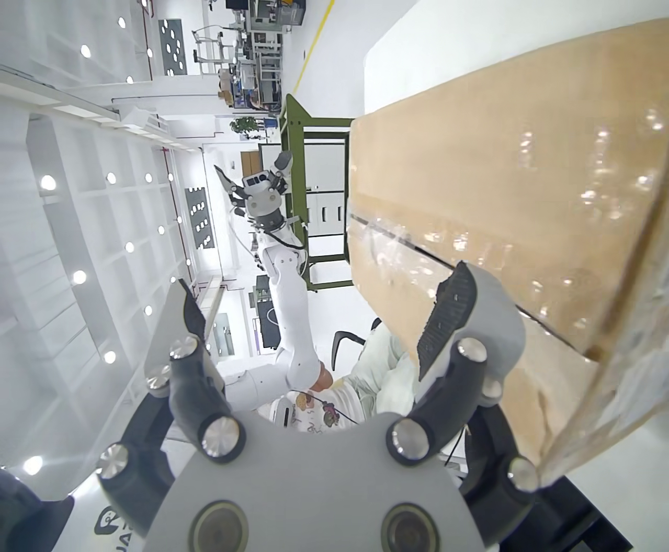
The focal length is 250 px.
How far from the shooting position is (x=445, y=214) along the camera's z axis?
17.7 cm

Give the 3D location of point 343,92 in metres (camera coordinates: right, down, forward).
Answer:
(0.079, -1.786, 2.322)

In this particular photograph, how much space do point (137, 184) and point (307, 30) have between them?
4.643 meters

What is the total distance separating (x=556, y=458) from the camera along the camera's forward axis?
0.414ft

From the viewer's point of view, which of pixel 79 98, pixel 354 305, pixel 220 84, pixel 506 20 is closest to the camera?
pixel 506 20

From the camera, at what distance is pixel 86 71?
3.518 metres

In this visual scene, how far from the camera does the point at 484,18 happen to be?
0.265 metres

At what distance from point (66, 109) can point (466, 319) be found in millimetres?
6056

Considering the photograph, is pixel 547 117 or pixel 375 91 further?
pixel 375 91

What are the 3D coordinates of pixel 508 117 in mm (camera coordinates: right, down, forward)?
(84, -76, 115)

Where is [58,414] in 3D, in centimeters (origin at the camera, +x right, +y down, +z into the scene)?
(-402.7, 203.8, 319.3)

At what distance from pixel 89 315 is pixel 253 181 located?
544.7 centimetres

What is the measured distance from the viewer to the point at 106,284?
416.2 cm

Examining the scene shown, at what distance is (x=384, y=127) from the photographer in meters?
0.230

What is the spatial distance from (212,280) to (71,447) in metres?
4.085

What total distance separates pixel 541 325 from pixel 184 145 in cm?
736.4

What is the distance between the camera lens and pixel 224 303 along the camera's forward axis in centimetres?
627.4

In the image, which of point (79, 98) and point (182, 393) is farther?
point (79, 98)

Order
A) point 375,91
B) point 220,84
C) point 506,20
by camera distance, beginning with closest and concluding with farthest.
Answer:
point 506,20
point 375,91
point 220,84

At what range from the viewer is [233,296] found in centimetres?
625.4

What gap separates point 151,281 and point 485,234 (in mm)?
6647

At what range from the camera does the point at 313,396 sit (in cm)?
93.8

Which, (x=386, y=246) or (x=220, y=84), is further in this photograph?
(x=220, y=84)
